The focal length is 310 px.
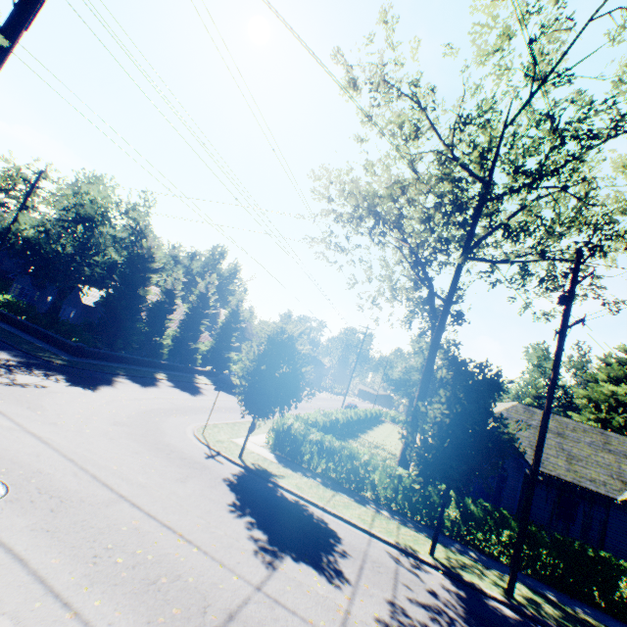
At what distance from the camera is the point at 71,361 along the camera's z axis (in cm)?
1984

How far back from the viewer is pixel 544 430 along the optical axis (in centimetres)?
1061

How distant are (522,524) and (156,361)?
2809 cm

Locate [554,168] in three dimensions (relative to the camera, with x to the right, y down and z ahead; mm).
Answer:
(10580, -6331, 13734)

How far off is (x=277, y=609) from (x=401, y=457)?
483 inches

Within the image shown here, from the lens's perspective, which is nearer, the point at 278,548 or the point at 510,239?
the point at 278,548

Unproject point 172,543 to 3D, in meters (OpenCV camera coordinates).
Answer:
(-3.13, 5.11, 6.97)

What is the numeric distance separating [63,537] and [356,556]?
7333 millimetres

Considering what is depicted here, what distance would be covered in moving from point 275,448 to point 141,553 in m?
9.68

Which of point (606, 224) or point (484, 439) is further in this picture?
point (606, 224)

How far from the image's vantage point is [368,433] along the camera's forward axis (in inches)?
1439

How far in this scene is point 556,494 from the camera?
2009 centimetres

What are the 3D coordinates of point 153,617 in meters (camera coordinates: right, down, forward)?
(-2.60, 4.94, 5.09)

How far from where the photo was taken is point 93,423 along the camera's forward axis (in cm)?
1186

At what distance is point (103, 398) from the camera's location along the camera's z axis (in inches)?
600

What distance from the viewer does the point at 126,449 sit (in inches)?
423

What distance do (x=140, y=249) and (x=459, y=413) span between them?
88.4 feet

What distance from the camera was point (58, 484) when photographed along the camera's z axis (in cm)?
762

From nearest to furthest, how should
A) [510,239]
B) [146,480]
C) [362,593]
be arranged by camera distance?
1. [362,593]
2. [146,480]
3. [510,239]

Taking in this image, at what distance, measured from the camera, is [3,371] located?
552 inches

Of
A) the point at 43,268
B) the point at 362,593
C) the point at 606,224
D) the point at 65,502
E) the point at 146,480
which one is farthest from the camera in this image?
the point at 43,268

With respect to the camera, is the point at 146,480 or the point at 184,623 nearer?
the point at 184,623

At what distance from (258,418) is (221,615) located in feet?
29.6
